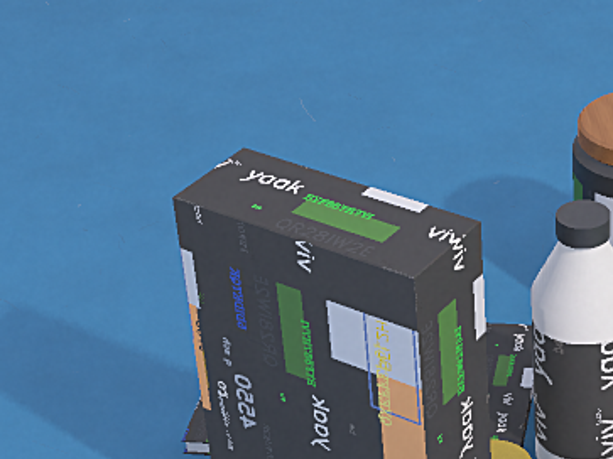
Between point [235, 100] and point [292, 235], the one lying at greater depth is point [235, 100].
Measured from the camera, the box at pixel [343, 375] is 38 in away.
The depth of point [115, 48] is 64 in.
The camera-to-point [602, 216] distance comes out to 41 in.
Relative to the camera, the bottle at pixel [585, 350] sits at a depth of 41 in.
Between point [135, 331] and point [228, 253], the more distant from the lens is point [135, 331].
